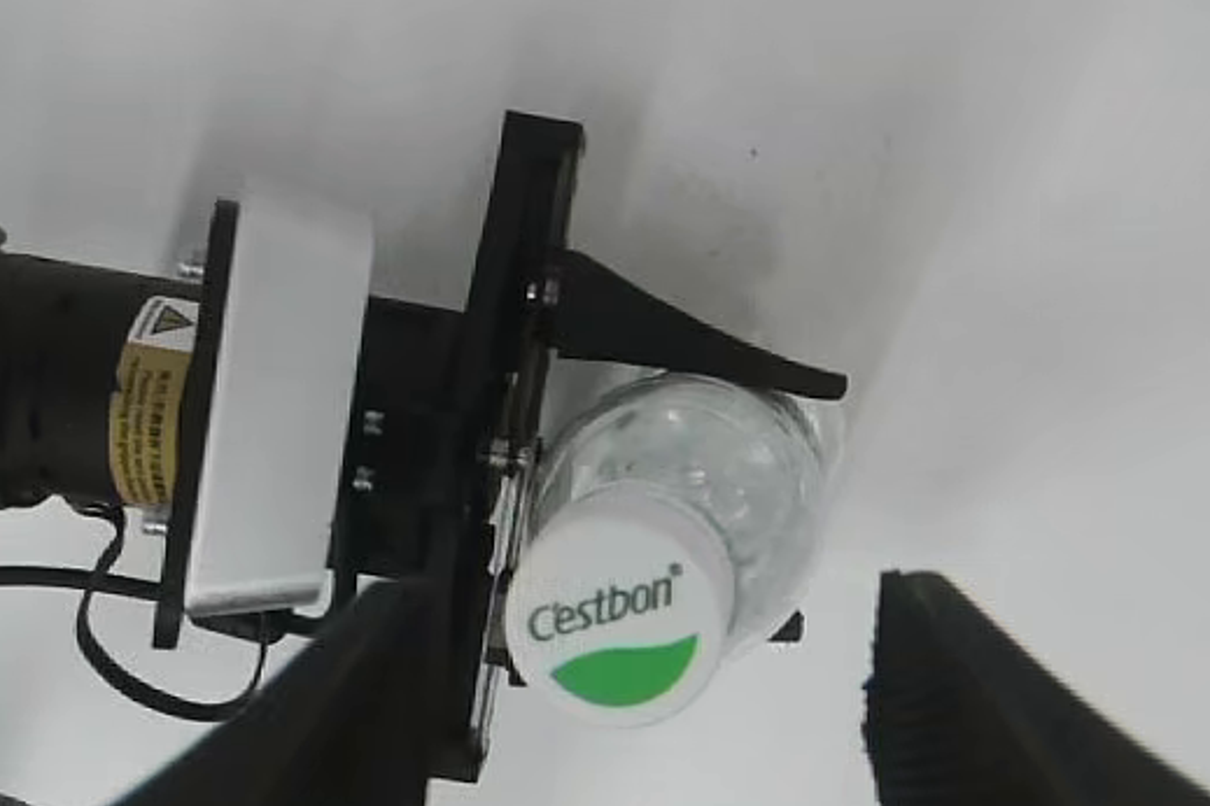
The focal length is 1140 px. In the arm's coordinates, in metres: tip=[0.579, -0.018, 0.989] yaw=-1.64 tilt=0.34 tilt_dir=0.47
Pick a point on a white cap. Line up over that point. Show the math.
White cap: pixel (621, 592)
Going straight down, the gripper lands at: (701, 566)
Gap right in the image ~ -0.011 m
Gap up in the image ~ -0.004 m
Image right, in the arm's axes = (cos(yaw), sin(yaw)) = (cos(-1.64), sin(-1.64)) = (-0.069, -0.998)
Image up, in the arm's axes = (-sin(yaw), cos(yaw)) = (0.998, -0.069)
Move = gap right * image right + gap up * image up = -0.011 * (-0.069, -0.998) + (-0.004) * (0.998, -0.069) = (-0.003, 0.011) m
Goal = tip + move = (0.579, -0.018) + (-0.003, 0.011) = (0.576, -0.007) m
Length of the move = sqrt((-0.003)**2 + 0.011**2) = 0.011 m
Lined up before the move (within 0.02 m)? 0.011 < 0.02, so yes
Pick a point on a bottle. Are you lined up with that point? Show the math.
Bottle: pixel (677, 506)
Going straight down, the gripper lands at: (701, 566)
Gap right in the image ~ -0.004 m
Gap up in the image ~ 0.008 m
Image right, in the arm's axes = (cos(yaw), sin(yaw)) = (cos(-1.64), sin(-1.64)) = (-0.069, -0.998)
Image up, in the arm's axes = (-sin(yaw), cos(yaw)) = (0.998, -0.069)
Move = gap right * image right + gap up * image up = -0.004 * (-0.069, -0.998) + 0.008 * (0.998, -0.069) = (0.008, 0.003) m
Goal = tip + move = (0.579, -0.018) + (0.008, 0.003) = (0.587, -0.015) m
Length of the move = sqrt(0.008**2 + 0.003**2) = 0.009 m
Lined up (within 0.02 m)? 0.009 < 0.02, so yes
